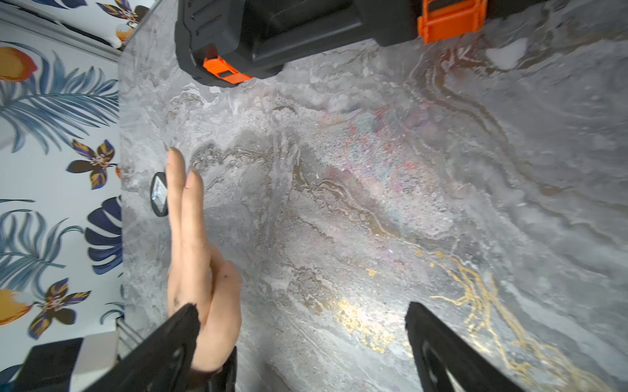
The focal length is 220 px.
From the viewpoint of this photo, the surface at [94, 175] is 24.0 inches away.
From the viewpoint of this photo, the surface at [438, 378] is 3.1 inches away.
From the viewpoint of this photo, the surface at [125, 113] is 22.5 inches away.
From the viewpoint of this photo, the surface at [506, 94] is 6.2 inches away.
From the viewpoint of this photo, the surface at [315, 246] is 9.6 inches away.
